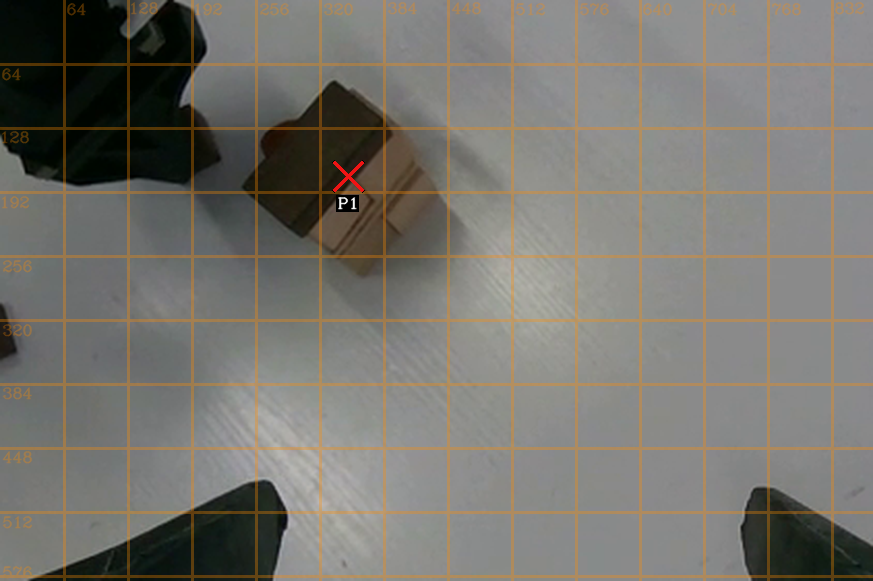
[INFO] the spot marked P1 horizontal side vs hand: left
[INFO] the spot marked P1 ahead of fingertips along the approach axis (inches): 8
